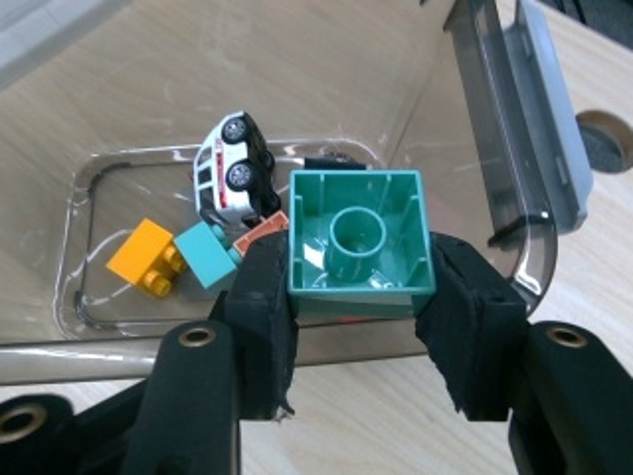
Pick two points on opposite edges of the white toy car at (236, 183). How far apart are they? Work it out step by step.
Physical span: about 5.9 cm
Opposite edges: (231, 116), (239, 223)
Span in pixels = sqrt((239 - 231)^2 + (223 - 116)^2) = 107 px
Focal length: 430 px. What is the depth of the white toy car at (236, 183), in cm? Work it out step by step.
Distance from the camera = focal length * physical span / span in pixels = 430 * 5.9 / 107 = 23.7 cm
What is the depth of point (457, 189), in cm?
17.1
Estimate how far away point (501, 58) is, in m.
0.15
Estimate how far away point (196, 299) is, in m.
0.24
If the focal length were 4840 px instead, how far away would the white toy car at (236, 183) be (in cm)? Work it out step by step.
Distance from the camera = focal length * physical span / span in pixels = 4840 * 5.9 / 107 = 266.9 cm
